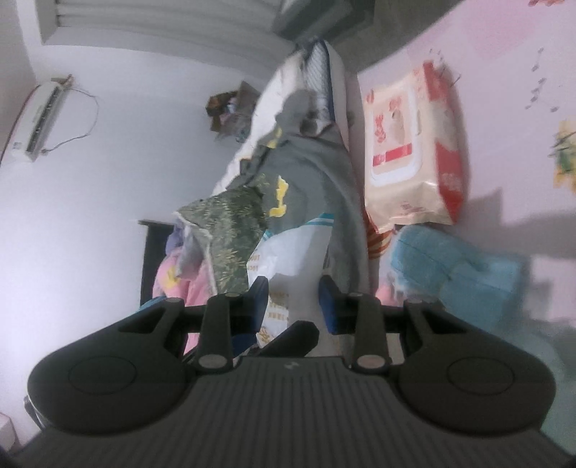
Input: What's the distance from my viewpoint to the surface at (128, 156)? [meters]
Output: 2.09
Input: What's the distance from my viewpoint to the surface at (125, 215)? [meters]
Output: 2.00
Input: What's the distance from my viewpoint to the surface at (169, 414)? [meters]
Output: 0.04
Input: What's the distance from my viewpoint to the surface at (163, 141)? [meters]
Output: 2.28
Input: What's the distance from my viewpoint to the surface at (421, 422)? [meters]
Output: 0.04
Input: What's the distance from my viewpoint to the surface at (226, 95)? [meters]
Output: 2.35
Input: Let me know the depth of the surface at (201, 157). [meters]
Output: 2.45
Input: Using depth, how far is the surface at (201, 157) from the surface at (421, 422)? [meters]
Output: 2.66
